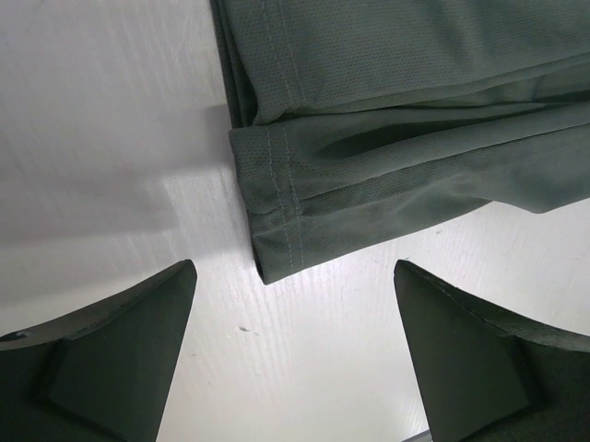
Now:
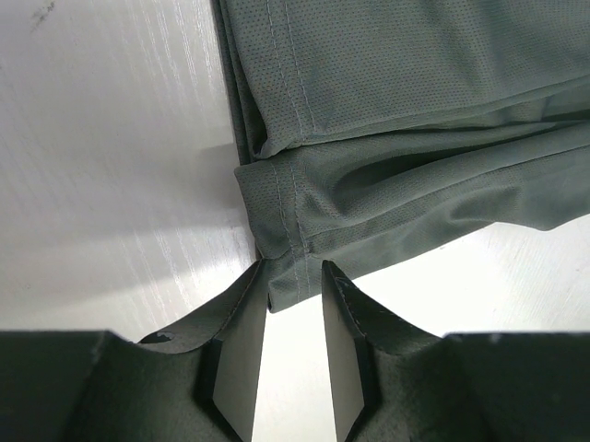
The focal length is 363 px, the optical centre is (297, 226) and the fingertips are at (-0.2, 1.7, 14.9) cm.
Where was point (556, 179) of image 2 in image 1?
[550, 158]
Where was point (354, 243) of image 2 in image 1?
[350, 209]
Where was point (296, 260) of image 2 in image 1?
[286, 220]
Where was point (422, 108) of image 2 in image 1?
[412, 84]
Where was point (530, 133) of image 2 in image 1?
[522, 112]
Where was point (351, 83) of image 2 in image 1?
[341, 58]
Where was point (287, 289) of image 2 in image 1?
[278, 249]
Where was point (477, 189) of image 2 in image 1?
[473, 163]
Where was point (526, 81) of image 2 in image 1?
[515, 59]
